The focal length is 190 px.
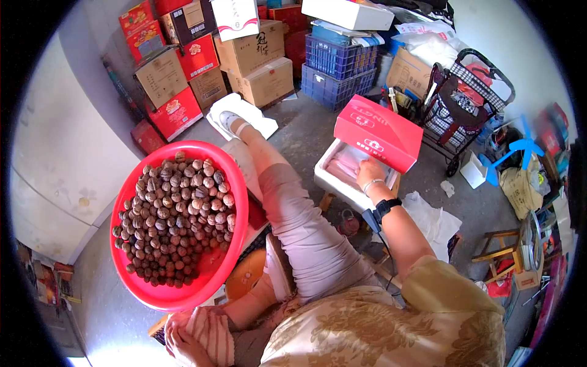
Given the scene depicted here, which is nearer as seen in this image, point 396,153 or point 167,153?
point 396,153

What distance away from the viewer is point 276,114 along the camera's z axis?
128.5 cm

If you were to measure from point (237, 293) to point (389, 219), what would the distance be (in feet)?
1.770

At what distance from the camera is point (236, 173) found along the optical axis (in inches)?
19.37

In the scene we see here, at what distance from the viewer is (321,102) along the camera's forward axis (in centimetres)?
130.0

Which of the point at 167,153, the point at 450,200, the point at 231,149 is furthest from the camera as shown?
the point at 450,200

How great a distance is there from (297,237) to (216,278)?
23.4 cm

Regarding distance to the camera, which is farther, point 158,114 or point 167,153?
point 158,114

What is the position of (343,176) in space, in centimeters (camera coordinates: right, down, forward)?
(14.1, -3.1, 57.5)

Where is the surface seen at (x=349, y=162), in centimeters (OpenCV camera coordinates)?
(17.3, -8.0, 61.4)

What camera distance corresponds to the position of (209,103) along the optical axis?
1356mm

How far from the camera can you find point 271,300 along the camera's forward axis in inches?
19.88

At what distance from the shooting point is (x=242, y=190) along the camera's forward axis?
0.473 m

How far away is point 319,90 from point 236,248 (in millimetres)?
1220

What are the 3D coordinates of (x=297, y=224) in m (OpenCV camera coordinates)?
(-0.002, 0.098, 0.486)

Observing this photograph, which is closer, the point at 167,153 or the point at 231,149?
the point at 167,153

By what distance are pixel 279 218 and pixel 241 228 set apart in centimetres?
12.4

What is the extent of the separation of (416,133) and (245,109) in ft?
3.526

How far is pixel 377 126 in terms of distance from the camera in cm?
53.9

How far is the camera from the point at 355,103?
585 millimetres

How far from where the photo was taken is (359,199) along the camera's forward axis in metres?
0.563

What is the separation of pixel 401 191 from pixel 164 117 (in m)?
1.666

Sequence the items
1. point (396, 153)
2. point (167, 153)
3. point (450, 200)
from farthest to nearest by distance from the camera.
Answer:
point (450, 200)
point (167, 153)
point (396, 153)
